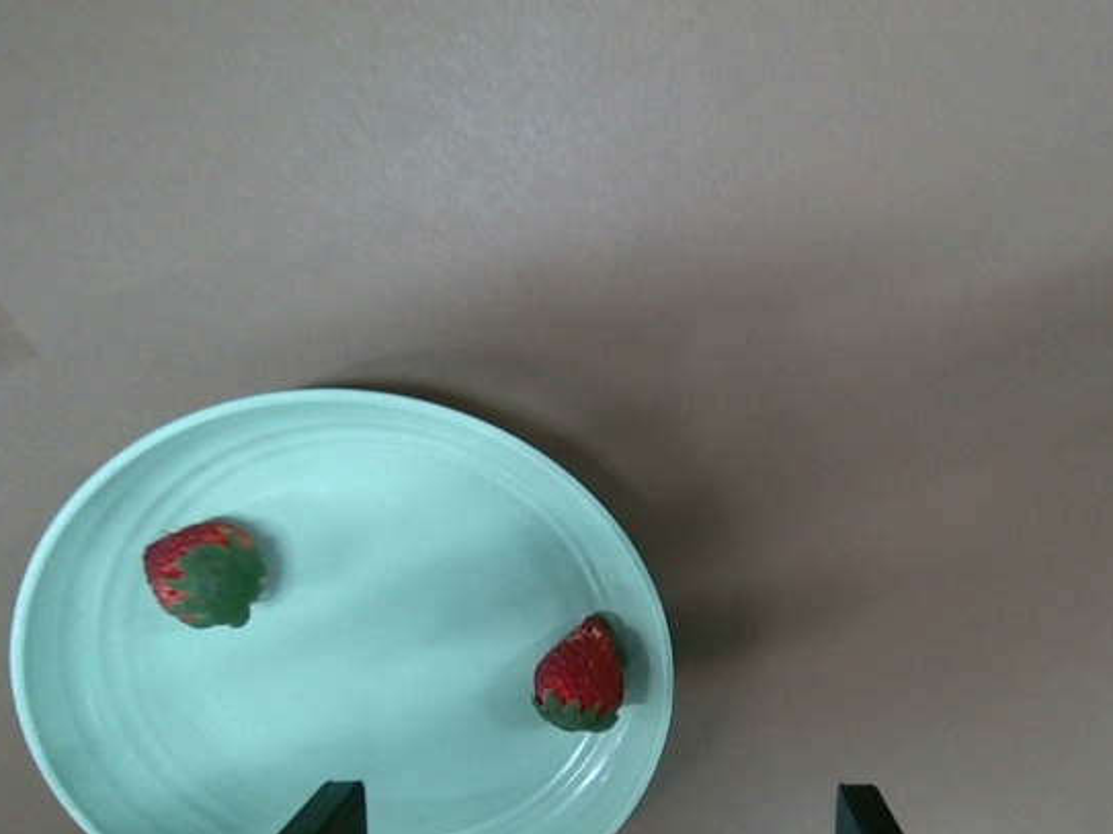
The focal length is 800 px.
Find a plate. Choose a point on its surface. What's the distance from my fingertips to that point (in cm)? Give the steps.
Where the fingertips would meet: pixel (604, 801), depth: about 16.4 cm
Plate: pixel (117, 779), depth: about 25.6 cm
Forward = object depth - fingertip depth = 25.6 - 16.4 = 9.2 cm
Right of the fingertips: about -16.4 cm
Down from the fingertips: about 2.8 cm
Straight-line distance = sqrt(forward^2 + right^2 + down^2) = sqrt(9.2^2 + (-16.4)^2 + 2.8^2) = 19.0 cm
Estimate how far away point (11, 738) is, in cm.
26.5
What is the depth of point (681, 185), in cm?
23.6
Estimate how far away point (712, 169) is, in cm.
23.6
